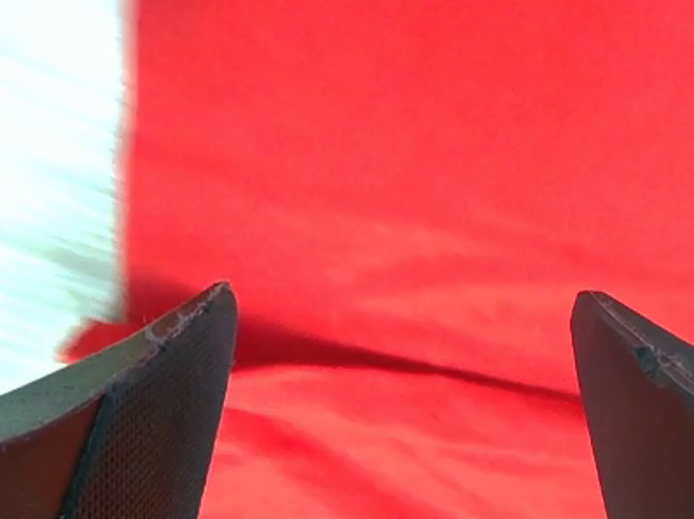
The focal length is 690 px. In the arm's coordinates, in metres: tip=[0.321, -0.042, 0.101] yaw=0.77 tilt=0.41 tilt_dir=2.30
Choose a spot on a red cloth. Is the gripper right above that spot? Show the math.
Red cloth: pixel (460, 83)
Spot straight below the gripper: (406, 152)
Error right in the picture ≈ 0.017 m
Error up in the picture ≈ 0.024 m
Picture right, in the arm's axes = (cos(yaw), sin(yaw)) = (cos(0.77), sin(0.77)) = (0.718, 0.696)
Picture up, in the arm's axes = (-sin(yaw), cos(yaw)) = (-0.696, 0.718)
Move = error right × picture right + error up × picture up = 0.017 × (0.718, 0.696) + 0.024 × (-0.696, 0.718) = (-0.004, 0.029) m
Goal = tip + move = (0.321, -0.042) + (-0.004, 0.029) = (0.317, -0.013) m
Length of the move = √((-0.004)² + 0.029²) = 0.029 m
Lined up (within 0.02 m)? 0.029 ≥ 0.02, so no
